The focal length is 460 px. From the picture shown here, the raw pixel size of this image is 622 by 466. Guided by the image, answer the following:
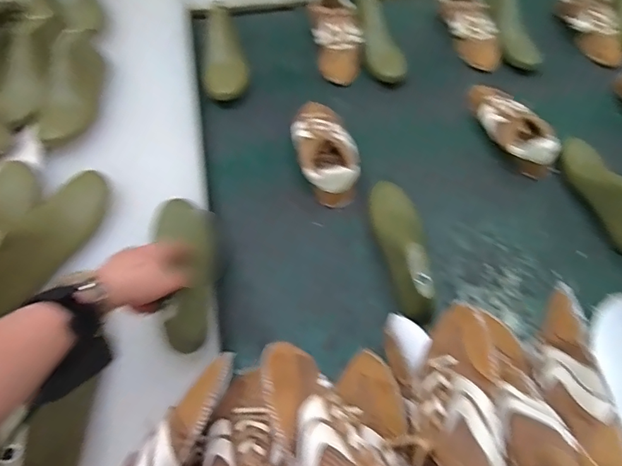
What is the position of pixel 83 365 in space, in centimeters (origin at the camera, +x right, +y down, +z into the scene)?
(-20.3, 12.1, 44.2)

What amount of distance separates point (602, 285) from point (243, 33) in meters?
0.787

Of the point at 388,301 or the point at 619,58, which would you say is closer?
the point at 388,301

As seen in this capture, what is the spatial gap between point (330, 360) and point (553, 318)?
294 mm

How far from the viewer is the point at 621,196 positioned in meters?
0.659

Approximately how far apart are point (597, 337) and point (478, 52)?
0.683 meters

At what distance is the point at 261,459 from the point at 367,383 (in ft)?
0.411

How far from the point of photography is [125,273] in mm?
469

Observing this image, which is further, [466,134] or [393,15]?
[393,15]

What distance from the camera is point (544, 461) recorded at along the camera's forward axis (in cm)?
36.0

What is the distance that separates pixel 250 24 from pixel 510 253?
66.5 centimetres

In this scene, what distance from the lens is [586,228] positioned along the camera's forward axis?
0.706m

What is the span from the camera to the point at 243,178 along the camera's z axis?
0.799 meters

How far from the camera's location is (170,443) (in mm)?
410

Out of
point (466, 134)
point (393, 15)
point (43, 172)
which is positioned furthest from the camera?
point (393, 15)

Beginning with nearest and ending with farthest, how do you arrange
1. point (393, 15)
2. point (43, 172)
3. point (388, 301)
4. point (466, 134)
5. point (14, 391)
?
point (14, 391) → point (388, 301) → point (43, 172) → point (466, 134) → point (393, 15)

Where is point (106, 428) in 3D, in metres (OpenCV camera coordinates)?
(-0.228, 0.222, 0.548)

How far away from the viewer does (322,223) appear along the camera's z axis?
75.3 centimetres

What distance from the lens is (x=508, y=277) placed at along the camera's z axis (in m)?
0.669

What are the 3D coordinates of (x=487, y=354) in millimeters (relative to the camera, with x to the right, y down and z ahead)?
(168, 115, 420)

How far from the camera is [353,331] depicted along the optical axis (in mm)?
649

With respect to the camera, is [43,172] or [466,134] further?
[466,134]

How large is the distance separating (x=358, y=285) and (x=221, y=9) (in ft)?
2.029
